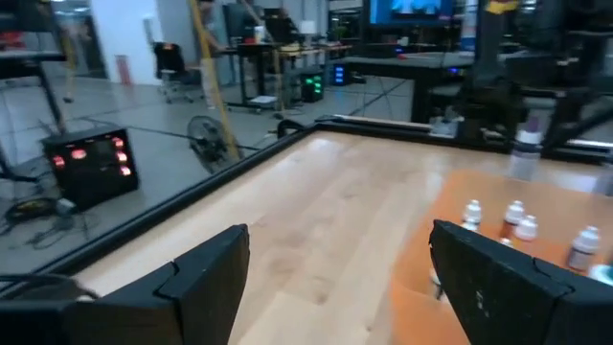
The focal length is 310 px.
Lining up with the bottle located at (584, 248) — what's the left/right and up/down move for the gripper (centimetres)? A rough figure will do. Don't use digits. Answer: Right: twenty-seven centimetres, then down: twelve centimetres.
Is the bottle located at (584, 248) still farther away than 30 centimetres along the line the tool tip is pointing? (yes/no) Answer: No.
